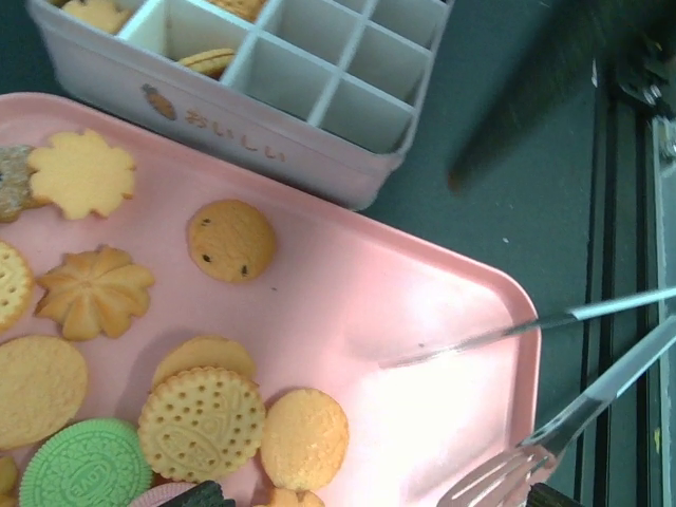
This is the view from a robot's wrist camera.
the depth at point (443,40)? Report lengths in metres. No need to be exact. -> 0.34 metres
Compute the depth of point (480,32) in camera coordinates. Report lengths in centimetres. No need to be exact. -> 36 centimetres
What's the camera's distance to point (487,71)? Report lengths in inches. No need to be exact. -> 13 inches
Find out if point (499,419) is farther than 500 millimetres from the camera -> no
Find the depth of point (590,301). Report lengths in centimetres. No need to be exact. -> 29 centimetres
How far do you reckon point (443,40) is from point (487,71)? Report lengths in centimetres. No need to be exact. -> 4 centimetres
